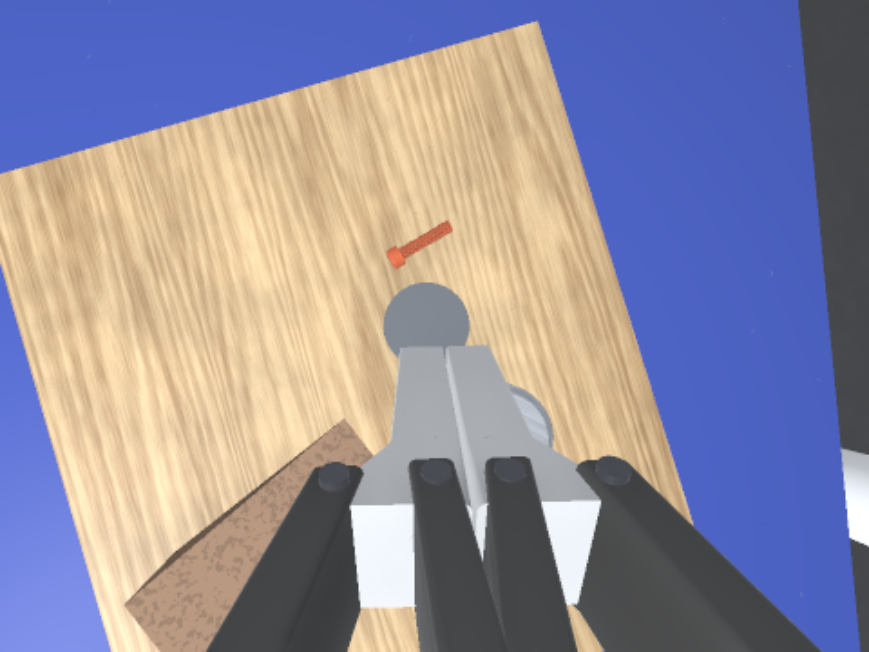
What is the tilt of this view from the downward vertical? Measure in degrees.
7°
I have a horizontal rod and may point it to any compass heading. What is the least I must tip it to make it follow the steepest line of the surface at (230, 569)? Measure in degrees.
24°
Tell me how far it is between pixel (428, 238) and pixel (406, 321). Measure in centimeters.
6.5cm
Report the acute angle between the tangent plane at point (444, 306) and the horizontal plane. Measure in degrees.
0°
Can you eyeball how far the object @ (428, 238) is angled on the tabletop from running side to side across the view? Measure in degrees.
31°
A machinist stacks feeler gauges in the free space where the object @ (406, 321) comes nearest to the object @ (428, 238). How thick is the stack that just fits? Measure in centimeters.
1.7cm
